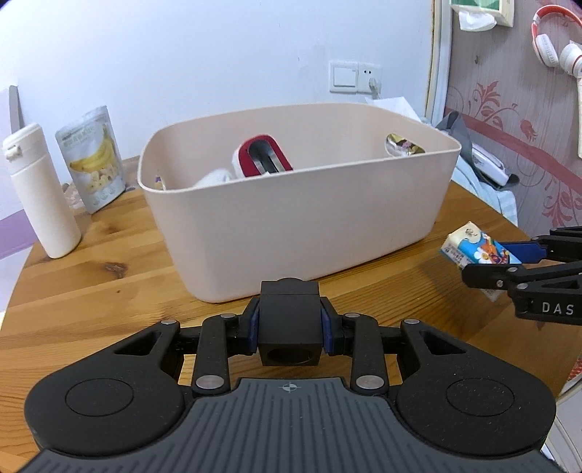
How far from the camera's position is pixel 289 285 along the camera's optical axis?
0.452ft

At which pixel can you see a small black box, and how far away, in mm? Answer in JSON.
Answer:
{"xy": [290, 328], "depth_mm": 119}

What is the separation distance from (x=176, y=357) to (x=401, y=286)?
0.217 m

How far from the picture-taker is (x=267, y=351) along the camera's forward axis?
11.8 centimetres

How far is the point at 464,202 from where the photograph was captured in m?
0.369

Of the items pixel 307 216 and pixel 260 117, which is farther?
pixel 260 117

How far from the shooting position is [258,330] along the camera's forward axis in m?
0.118

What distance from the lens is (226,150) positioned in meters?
0.331

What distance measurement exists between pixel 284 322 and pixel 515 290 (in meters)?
0.135

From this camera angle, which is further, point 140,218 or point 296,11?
point 296,11

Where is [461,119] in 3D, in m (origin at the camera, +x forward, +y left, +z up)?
(0.592, -0.480, 0.334)

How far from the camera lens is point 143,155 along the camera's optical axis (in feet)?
0.656

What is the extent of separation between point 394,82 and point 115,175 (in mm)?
787

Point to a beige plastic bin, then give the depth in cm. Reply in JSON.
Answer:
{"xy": [291, 233], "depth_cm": 18.8}

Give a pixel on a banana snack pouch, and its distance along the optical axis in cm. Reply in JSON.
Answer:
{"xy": [93, 160], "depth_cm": 33.8}

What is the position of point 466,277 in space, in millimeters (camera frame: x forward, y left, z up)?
(166, -129, -28)

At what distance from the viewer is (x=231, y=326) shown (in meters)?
0.107

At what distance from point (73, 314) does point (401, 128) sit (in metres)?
0.446

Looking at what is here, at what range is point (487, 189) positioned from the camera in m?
0.520

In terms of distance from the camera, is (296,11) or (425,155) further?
(296,11)

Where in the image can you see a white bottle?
(40, 193)
